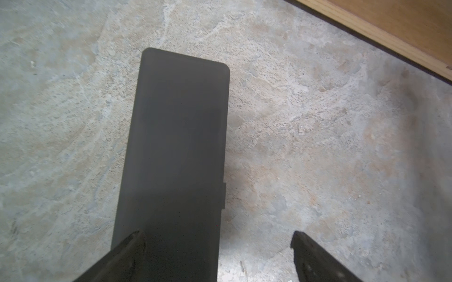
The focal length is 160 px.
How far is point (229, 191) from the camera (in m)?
0.14
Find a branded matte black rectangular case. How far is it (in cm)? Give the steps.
Position in the image: (173, 187)
Opposite edges: (124, 162), (223, 172)
Size in pixels = sqrt((223 - 124)^2 + (172 - 162)^2) = 100 px
Physical size ≈ 6.6 cm
Depth = focal length * physical size / size in pixels = 160 * 6.6 / 100 = 10.6 cm
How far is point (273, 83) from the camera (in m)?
0.16
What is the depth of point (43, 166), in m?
0.11
